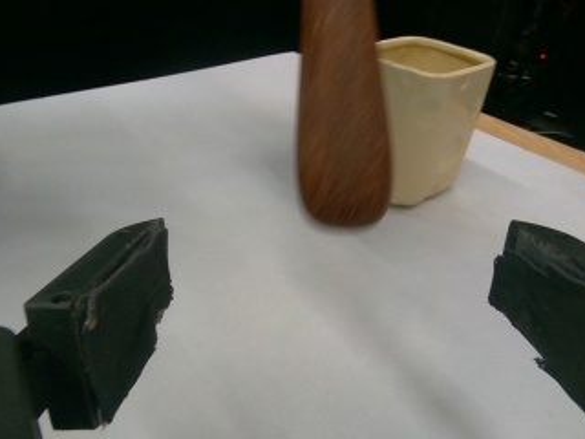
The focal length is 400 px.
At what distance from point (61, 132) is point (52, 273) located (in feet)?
0.696

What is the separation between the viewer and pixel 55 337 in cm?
6.1

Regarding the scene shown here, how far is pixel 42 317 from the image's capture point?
6.1cm

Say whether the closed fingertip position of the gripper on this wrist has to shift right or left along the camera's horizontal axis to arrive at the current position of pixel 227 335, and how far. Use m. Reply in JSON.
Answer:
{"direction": "left", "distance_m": 0.045}

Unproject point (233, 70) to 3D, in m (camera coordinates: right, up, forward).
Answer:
(-0.084, 0.212, 0.563)

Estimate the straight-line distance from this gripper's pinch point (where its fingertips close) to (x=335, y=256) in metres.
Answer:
0.165

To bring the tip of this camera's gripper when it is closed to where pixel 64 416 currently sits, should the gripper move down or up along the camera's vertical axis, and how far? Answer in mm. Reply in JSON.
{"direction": "down", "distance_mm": 26}

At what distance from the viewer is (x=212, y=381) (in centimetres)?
20.1

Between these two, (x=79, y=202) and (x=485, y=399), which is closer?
(x=485, y=399)

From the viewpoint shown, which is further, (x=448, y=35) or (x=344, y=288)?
(x=448, y=35)

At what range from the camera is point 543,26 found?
5.697 feet

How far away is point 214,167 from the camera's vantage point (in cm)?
36.2

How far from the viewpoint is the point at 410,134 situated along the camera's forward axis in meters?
0.276

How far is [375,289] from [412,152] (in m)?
0.103

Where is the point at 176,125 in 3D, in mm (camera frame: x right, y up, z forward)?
(-124, 101, 425)

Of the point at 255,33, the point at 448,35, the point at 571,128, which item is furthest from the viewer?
the point at 571,128

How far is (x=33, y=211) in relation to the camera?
0.996 feet

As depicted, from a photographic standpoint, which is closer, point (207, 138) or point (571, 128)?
point (207, 138)

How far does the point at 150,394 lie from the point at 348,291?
0.126 m

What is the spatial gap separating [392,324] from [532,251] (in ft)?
0.529

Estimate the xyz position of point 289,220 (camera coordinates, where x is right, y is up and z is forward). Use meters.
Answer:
(-0.002, -0.001, 0.304)

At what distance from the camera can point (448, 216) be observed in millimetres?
316

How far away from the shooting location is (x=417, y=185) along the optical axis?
0.305m

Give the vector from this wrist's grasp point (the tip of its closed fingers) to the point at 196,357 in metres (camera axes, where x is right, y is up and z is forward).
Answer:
(-0.060, -0.067, 0.099)

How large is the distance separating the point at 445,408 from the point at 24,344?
190mm

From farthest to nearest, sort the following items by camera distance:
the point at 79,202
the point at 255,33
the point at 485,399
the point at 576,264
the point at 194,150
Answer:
the point at 255,33 → the point at 194,150 → the point at 79,202 → the point at 485,399 → the point at 576,264

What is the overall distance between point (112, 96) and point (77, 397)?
490mm
